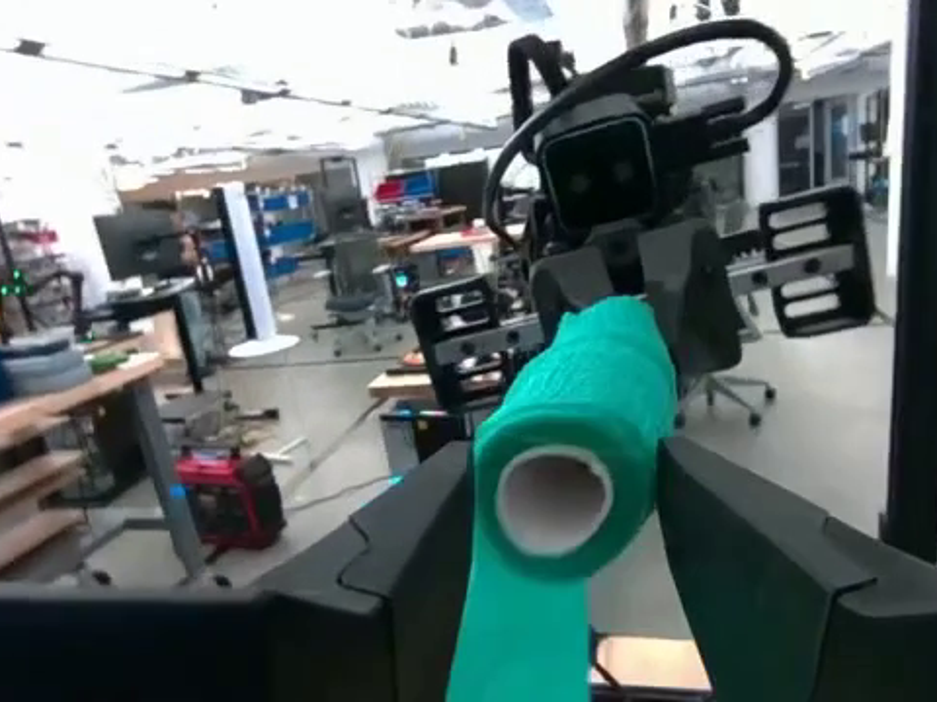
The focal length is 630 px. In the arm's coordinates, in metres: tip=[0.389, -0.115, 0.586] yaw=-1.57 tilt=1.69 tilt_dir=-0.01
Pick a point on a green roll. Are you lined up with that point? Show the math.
Green roll: pixel (565, 449)
Spot straight below the gripper: (560, 473)
Offset right in the picture ≈ 0.000 m
Offset up in the picture ≈ -0.008 m (measured parallel to the ground, though from here the point appears above the landing spot)
Picture right, in the arm's axes = (cos(yaw), sin(yaw)) = (cos(-1.57), sin(-1.57)) = (0.001, -1.000)
Picture up, in the arm's axes = (-sin(yaw), cos(yaw)) = (1.000, 0.001)
Move = offset right * picture right + offset up * picture up = 0.000 * (0.001, -1.000) + (-0.008) * (1.000, 0.001) = (-0.008, 0.000) m
Goal = tip + move = (0.389, -0.115) + (-0.008, 0.000) = (0.381, -0.115) m
Distance to move = sqrt((-0.008)^2 + 0.000^2) = 0.008 m
Lined up (within 0.02 m)? 0.008 < 0.02, so yes
